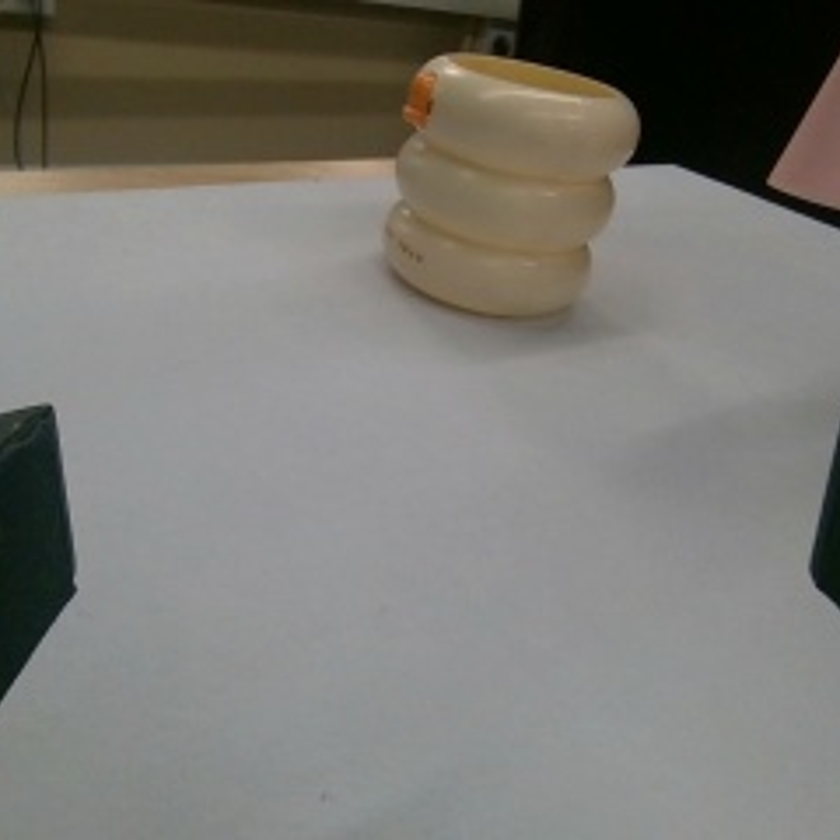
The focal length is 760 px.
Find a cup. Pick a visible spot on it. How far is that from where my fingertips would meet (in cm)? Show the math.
Where the fingertips would meet: pixel (428, 434), depth ~ 11.2 cm
Cup: pixel (512, 187), depth ~ 32.1 cm
Forward = object depth - fingertip depth = 32.1 - 11.2 = 20.9 cm
Right of the fingertips ~ 5.4 cm
Down from the fingertips ~ -10.1 cm
Distance = sqrt(forward**2 + right**2 + down**2) = sqrt(20.9**2 + 5.4**2 + (-10.1)**2) = 23.8 cm
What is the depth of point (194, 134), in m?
1.578
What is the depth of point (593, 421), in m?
0.294
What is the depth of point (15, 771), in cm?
14.6
